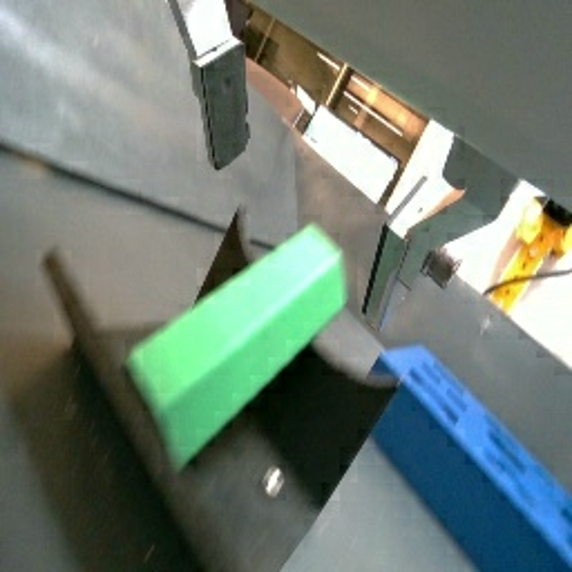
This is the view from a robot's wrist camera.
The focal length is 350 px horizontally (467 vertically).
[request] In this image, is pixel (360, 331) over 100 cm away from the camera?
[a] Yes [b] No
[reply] b
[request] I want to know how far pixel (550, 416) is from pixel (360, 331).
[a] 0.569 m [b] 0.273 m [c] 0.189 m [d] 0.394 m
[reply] b
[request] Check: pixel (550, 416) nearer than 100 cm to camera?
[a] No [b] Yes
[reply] b
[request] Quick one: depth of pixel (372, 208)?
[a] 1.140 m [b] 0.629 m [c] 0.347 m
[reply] b
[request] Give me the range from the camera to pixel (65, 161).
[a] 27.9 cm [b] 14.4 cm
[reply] a
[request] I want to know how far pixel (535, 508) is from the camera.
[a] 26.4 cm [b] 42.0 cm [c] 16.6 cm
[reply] a
